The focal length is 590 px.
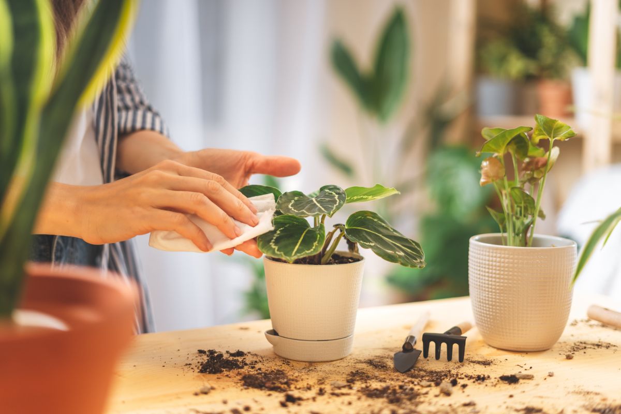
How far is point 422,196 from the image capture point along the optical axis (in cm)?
308

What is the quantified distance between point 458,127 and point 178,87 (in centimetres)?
143

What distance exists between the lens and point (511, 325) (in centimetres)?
81

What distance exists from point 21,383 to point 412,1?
298cm

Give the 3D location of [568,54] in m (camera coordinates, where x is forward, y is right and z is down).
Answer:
(2.71, 1.17, -0.69)

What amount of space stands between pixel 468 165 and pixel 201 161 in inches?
69.7

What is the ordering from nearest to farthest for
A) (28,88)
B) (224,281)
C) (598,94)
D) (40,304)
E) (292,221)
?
(28,88)
(40,304)
(292,221)
(598,94)
(224,281)

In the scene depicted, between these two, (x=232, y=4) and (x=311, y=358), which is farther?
(x=232, y=4)

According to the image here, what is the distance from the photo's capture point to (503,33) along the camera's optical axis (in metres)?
2.99

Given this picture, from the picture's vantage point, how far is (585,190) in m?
2.10

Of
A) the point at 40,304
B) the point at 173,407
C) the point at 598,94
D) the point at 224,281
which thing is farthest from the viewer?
the point at 224,281

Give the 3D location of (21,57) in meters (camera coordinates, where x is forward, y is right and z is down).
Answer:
(0.37, -0.18, -0.09)

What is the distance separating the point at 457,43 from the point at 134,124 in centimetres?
213

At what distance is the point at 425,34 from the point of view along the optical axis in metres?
3.11

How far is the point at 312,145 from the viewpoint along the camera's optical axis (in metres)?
2.80

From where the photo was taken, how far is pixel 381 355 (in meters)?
0.81

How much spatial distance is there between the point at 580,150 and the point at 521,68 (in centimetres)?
47

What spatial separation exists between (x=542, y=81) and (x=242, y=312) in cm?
172

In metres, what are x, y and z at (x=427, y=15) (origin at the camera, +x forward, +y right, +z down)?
(3.09, 0.61, -0.99)

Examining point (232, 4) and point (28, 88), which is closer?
point (28, 88)

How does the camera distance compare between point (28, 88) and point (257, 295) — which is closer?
point (28, 88)

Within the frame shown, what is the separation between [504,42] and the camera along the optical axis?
2852 millimetres

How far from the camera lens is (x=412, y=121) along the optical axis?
309 centimetres
